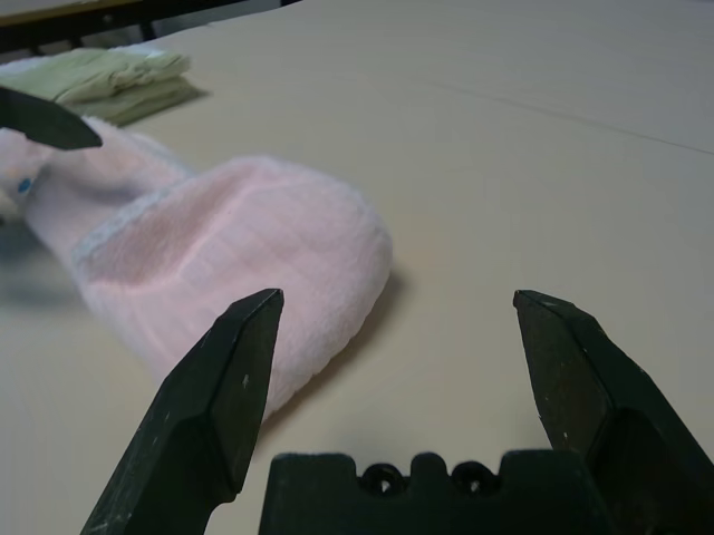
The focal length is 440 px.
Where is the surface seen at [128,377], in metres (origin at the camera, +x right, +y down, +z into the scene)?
(-0.103, 0.050, 0.200)

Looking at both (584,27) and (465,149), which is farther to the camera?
(584,27)

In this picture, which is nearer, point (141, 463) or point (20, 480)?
point (141, 463)

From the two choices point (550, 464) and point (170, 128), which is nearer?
point (550, 464)

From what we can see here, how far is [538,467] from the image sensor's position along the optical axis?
62 millimetres

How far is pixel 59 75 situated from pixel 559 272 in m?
0.485

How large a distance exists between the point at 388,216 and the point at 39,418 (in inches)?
8.46

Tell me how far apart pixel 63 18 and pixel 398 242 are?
3.620 ft

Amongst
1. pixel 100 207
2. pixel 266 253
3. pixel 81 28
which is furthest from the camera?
pixel 81 28

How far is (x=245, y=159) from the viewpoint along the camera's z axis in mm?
262

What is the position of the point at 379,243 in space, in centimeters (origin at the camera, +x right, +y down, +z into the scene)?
(1.3, -1.3, 21.6)

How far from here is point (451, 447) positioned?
16.8cm

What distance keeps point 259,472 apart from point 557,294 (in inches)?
6.75

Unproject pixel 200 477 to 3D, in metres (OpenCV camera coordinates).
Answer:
(-0.028, 0.038, 0.079)

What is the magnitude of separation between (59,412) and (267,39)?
63.7cm

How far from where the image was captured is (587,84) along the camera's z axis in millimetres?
477

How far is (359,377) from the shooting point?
194 millimetres

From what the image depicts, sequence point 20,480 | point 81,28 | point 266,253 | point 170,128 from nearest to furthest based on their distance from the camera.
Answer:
point 20,480, point 266,253, point 170,128, point 81,28

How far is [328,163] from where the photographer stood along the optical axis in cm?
35.1

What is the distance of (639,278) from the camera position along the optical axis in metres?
0.241

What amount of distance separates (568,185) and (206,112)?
0.347m

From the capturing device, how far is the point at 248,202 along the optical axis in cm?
24.2

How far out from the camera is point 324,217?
0.723 ft
